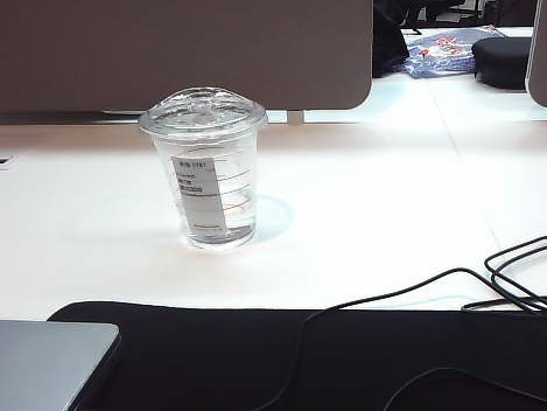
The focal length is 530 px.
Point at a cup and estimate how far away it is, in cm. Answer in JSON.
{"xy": [204, 127], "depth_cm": 38.8}
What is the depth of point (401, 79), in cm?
93.4
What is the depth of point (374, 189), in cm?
54.3
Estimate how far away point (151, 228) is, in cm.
47.9
